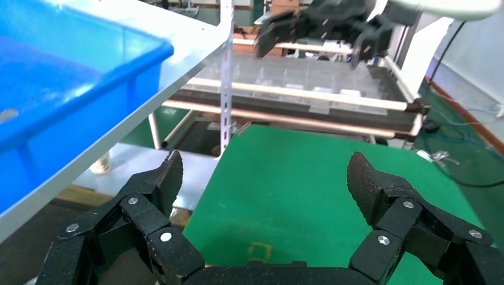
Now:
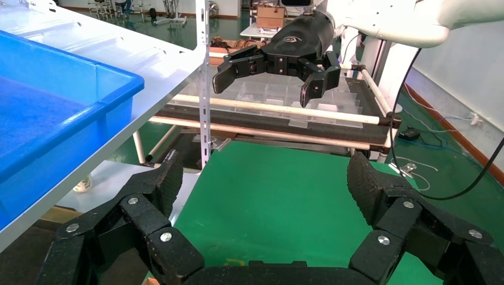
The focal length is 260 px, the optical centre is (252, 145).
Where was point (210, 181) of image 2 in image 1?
[230, 165]
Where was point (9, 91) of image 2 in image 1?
[33, 58]
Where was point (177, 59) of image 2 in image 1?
[199, 36]
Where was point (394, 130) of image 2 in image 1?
[421, 117]
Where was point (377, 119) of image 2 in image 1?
[404, 104]
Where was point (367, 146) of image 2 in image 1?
[392, 134]
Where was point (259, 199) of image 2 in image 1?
[282, 183]
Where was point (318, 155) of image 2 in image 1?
[342, 141]
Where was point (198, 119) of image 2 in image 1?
[217, 101]
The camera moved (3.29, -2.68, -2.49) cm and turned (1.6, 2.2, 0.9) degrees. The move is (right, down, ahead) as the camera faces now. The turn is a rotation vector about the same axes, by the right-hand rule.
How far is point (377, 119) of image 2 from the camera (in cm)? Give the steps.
Same point in image 1: (404, 104)
Lens distortion: small
With the camera's turn undone = (404, 104) rotated by (-1.6, -2.2, -0.9) degrees = (390, 110)
Shift in x = 390 - 377 = 13 px
Pixels from centre = 390 - 252 = 138 px
Depth = (focal length × move right - pixels from centre × move ahead) / shift = (260 × 3.29 - 138 × (-2.49)) / 13 = (855.4 - (-343.62)) / 13 = 1199.02 / 13 = 92.2 cm
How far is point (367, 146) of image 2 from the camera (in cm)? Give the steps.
Same point in image 1: (392, 134)
Lens distortion: small
With the camera's turn undone = (392, 134) rotated by (-1.6, -2.2, -0.9) degrees = (379, 139)
Shift in x = 379 - 367 = 12 px
Pixels from centre = 379 - 252 = 127 px
Depth = (focal length × move right - pixels from centre × move ahead) / shift = (260 × 3.29 - 127 × (-2.49)) / 12 = (855.4 - (-316.23)) / 12 = 1171.63 / 12 = 97.6 cm
